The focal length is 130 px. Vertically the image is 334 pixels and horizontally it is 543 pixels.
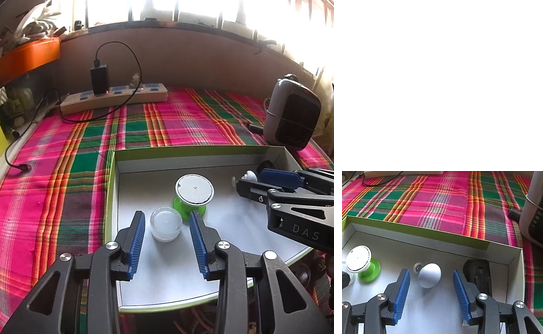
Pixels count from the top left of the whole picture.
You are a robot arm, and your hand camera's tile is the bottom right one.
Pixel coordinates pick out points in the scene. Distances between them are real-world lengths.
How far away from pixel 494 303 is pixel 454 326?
5.7cm

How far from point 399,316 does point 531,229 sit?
17.4 centimetres

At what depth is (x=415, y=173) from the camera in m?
0.282

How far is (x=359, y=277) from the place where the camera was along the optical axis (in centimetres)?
13.5

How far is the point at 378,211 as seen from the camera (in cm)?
20.3

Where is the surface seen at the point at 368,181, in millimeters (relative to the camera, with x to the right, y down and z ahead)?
(-212, -203, 288)

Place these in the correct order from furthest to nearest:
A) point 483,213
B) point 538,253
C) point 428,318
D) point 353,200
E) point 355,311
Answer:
point 353,200, point 483,213, point 538,253, point 428,318, point 355,311

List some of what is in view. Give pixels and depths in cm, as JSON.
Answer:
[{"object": "white knob", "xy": [430, 275], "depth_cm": 11.7}]

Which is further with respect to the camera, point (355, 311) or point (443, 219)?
point (443, 219)

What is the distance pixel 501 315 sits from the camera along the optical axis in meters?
0.070

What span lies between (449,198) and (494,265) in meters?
0.145

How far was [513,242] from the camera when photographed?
0.164m

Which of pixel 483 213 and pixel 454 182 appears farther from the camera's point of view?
pixel 454 182

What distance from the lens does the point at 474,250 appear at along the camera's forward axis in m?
0.135

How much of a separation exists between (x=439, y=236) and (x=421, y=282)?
0.050 m

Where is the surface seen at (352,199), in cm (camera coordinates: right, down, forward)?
(-22.1, -12.7, 24.0)

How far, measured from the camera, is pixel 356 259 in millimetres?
114

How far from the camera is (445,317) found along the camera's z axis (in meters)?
0.116
